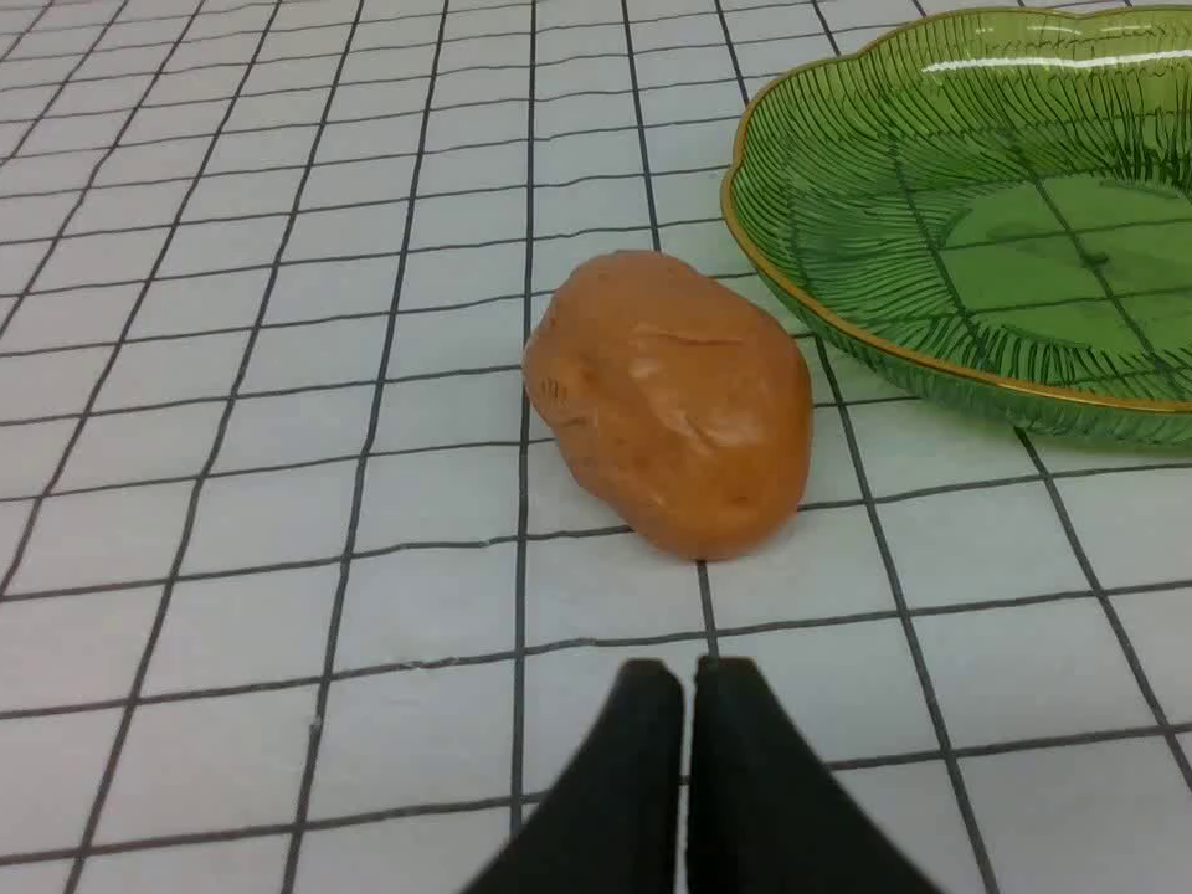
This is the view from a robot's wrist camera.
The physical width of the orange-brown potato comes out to 8.3 cm.
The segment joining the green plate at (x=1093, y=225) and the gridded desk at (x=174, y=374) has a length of 31.9 cm.
